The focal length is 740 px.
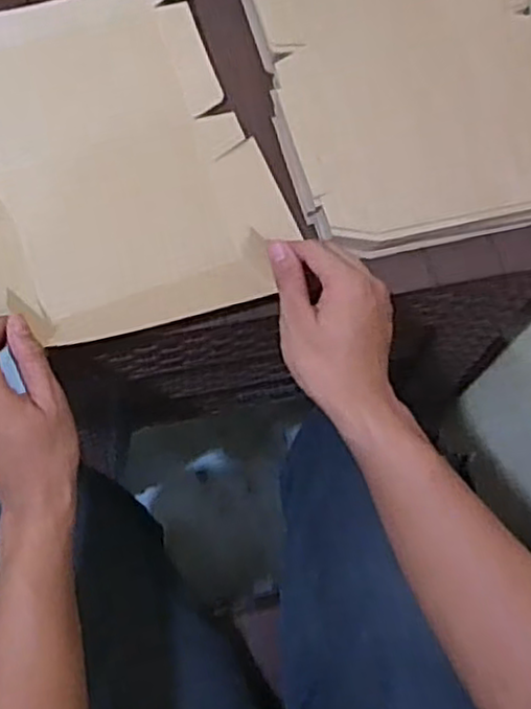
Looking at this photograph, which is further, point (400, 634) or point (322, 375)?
point (400, 634)

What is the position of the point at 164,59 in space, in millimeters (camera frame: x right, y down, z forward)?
(-88, -258, 630)

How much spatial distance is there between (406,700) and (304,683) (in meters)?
0.09

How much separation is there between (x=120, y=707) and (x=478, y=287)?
0.44 m

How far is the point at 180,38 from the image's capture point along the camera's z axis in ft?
2.07

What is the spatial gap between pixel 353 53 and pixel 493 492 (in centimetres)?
55.9

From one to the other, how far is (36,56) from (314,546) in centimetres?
48.2

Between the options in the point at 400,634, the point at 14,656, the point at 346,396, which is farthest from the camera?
the point at 400,634

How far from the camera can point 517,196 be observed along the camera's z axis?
609 mm

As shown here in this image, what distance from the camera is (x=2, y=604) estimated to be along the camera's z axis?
17.71 inches

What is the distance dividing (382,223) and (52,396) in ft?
0.94

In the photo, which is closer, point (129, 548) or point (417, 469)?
point (417, 469)

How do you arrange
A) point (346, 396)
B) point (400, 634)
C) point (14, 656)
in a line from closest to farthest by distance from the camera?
point (14, 656) → point (346, 396) → point (400, 634)

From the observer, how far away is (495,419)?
911mm

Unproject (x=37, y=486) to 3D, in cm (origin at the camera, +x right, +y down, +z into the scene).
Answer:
(-15.0, 8.7, 47.6)

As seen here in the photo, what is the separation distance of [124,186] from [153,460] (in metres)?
0.62

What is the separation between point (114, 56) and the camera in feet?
2.07

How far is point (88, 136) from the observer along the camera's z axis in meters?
0.61

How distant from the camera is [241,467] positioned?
1.17 meters

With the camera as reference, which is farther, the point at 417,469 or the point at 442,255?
the point at 442,255

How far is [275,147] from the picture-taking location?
622 millimetres

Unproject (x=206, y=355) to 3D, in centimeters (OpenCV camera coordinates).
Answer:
(-5.0, 0.0, 61.5)

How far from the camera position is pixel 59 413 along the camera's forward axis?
0.49m
